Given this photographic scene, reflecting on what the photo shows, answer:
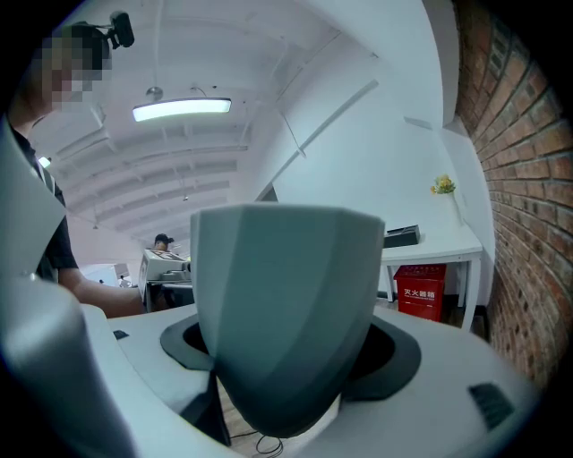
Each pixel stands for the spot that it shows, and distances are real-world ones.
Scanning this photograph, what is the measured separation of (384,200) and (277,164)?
69.21 inches

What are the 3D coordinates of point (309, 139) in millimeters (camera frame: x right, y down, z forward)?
(289, -1170, 1551)

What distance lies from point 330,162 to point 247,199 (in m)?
2.92

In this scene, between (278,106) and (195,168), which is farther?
(195,168)

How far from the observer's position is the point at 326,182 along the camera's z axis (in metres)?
1.60

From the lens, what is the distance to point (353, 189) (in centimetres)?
134.0

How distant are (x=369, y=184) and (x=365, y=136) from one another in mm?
475

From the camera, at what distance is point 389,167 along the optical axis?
3.195 ft

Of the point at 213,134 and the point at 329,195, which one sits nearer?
the point at 329,195

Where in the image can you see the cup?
[285, 313]

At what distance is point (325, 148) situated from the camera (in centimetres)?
144.7

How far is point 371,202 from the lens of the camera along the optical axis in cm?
121.9

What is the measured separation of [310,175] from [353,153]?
0.68 m

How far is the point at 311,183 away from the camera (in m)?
1.82

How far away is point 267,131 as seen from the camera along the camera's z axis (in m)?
2.15

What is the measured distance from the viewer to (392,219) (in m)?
1.08

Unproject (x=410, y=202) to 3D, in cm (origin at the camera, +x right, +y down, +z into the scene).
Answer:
(105.6, -23.7, 90.9)

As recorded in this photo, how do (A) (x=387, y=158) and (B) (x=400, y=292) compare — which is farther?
(A) (x=387, y=158)
